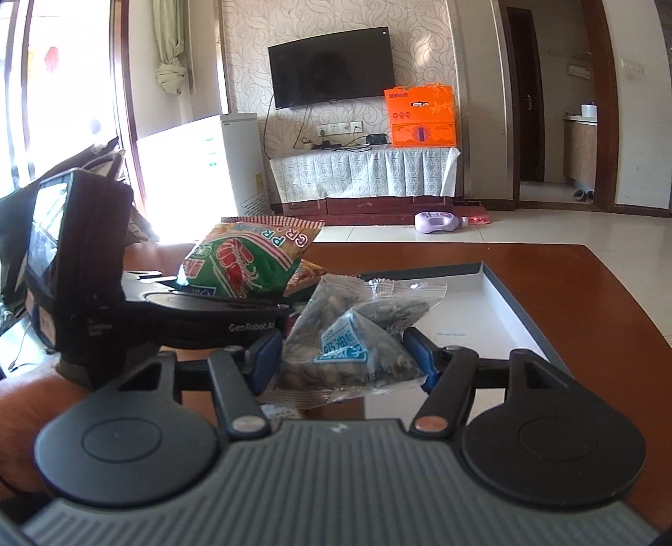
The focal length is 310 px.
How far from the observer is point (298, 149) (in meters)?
2.360

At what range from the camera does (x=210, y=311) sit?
0.145 meters

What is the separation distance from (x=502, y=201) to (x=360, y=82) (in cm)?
136.5

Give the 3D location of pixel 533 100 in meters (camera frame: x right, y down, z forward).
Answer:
(2.167, -1.771, 2.687)

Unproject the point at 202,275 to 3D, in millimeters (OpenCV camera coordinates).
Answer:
(-97, 13, 202)

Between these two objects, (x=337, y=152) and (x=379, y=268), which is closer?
(x=379, y=268)

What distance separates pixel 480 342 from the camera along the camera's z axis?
0.300 m

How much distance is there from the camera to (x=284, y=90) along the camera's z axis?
2105 millimetres

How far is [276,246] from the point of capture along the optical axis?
0.231 metres

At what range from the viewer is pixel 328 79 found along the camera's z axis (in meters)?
2.006

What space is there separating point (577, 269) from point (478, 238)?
1.341 metres

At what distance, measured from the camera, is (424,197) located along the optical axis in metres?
1.902

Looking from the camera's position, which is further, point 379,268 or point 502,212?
point 502,212

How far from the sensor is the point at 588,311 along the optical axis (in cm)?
31.8

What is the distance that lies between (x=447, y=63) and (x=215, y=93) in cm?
190.6

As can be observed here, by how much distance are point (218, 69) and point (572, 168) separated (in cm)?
369.6
